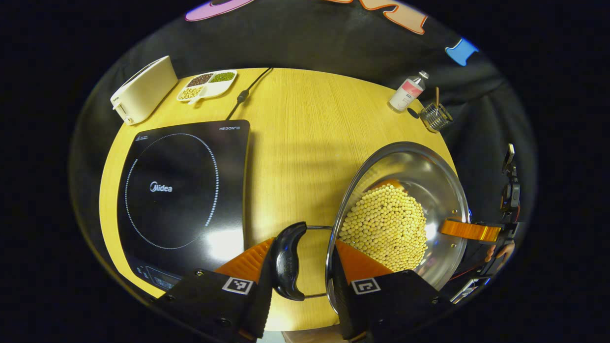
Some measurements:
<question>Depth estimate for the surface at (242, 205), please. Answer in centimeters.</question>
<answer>18.0 centimeters</answer>
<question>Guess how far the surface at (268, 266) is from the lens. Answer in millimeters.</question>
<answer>95 millimeters</answer>
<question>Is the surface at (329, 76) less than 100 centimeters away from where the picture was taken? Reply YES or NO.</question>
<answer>YES</answer>
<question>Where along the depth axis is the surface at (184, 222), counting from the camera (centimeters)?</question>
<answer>15.2 centimeters</answer>
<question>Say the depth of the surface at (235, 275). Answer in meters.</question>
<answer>0.071 meters</answer>
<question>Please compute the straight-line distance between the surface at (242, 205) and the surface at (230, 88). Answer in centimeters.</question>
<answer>34.6 centimeters</answer>
